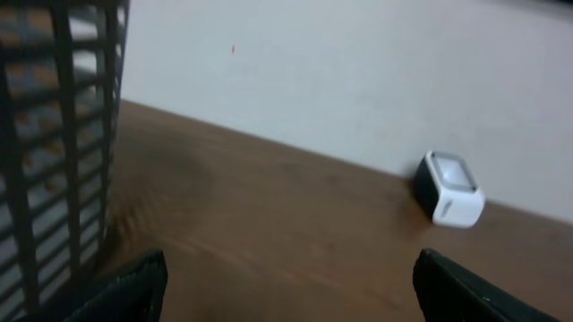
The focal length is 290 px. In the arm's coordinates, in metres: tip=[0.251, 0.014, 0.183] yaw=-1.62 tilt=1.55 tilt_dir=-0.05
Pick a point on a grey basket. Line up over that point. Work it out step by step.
Grey basket: at (63, 36)
Going straight down, the gripper lands: below the picture
Offset right in the picture ≈ -0.124 m
Offset up in the picture ≈ 0.088 m
Picture right, in the arm's axes = (cos(yaw), sin(yaw)) = (cos(-1.62), sin(-1.62)) = (-0.049, -0.999)
Picture up, in the arm's axes = (-sin(yaw), cos(yaw)) = (0.999, -0.049)
Move = offset right × picture right + offset up × picture up = -0.124 × (-0.049, -0.999) + 0.088 × (0.999, -0.049) = (0.094, 0.120) m
New position = tip + move = (0.251, 0.014) + (0.094, 0.120) = (0.345, 0.134) m
Length of the move = √(0.094² + 0.120²) = 0.152 m
Lined up to begin with (within 0.02 m)? 0.152 ≥ 0.02, so no
